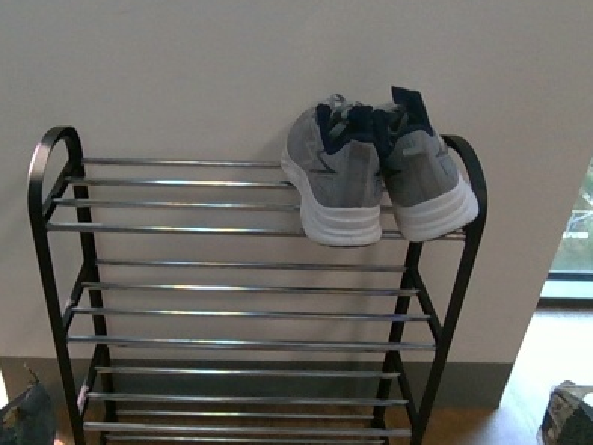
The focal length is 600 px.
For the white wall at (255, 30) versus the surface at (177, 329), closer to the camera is the white wall at (255, 30).
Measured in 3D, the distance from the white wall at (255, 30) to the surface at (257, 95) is 2.7 inches.
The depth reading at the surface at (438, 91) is 28.3 inches.
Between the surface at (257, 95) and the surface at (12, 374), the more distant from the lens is the surface at (12, 374).
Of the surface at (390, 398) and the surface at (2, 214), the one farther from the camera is the surface at (390, 398).
